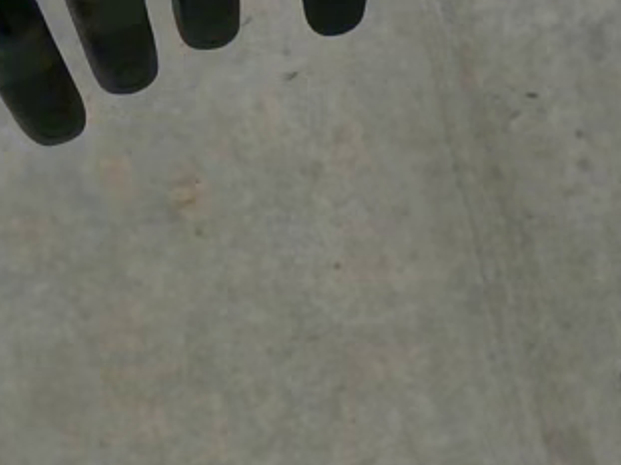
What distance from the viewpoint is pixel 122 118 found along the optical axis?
2.266 ft

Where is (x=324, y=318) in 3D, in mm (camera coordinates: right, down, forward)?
(13, 76, 688)

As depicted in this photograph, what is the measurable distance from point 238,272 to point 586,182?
1.080ft

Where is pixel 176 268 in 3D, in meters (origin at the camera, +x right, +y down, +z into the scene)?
(-0.114, 0.032, 0.682)

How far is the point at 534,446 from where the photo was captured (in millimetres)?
693

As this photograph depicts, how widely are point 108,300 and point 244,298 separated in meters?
0.115

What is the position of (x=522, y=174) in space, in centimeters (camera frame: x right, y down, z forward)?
(19.4, -5.2, 71.6)

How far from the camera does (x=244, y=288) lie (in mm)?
685

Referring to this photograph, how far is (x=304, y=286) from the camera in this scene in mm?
690

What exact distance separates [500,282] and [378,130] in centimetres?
17.5

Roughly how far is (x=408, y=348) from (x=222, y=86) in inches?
11.04

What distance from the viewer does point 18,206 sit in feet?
2.221

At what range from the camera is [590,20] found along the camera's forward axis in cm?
73.6

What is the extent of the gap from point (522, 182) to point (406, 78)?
0.141m

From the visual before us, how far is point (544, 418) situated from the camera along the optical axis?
2.285 ft

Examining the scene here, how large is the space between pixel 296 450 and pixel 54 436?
0.205 metres

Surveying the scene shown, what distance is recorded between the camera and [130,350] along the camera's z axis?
2.205 feet

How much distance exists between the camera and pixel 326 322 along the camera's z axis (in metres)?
0.688
